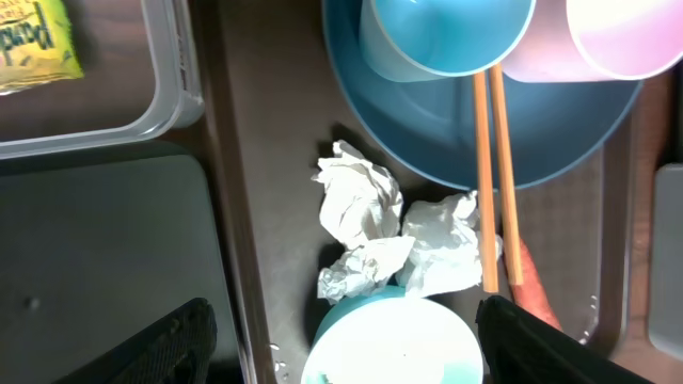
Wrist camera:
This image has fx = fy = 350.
The gripper's vertical error to the glossy round dark-blue plate located at (566,115), expressed in its own frame, is 1.7 centimetres up.
To be in line with the white tissue wad located at (364,198), the fingertips should slide 1.3 centimetres to the right.
With respect to the fingers, the glossy round dark-blue plate located at (566,115) is located on the right.
The approach depth from the fingertips to the glossy round dark-blue plate located at (566,115) is about 15.9 centimetres.
